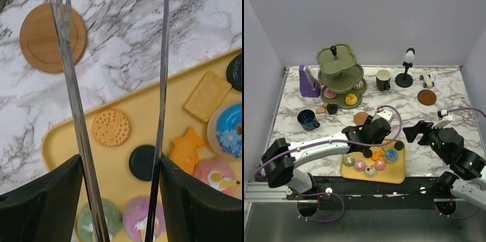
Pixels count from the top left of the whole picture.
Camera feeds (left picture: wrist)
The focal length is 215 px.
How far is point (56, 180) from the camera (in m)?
0.099
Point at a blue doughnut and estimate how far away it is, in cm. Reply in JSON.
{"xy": [240, 130], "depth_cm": 24.5}
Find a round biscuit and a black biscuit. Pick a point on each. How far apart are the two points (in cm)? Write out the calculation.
Round biscuit: at (111, 127), depth ≈ 26.6 cm
Black biscuit: at (144, 162), depth ≈ 26.3 cm
Gap across the image ≈ 5.9 cm
Depth gap = 26.6 - 26.3 = 0.3 cm
Total distance = √(gap across the image² + depth gap²) = √(5.9² + 0.3²) = 5.9 cm
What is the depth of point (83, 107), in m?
0.282
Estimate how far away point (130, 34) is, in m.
0.273
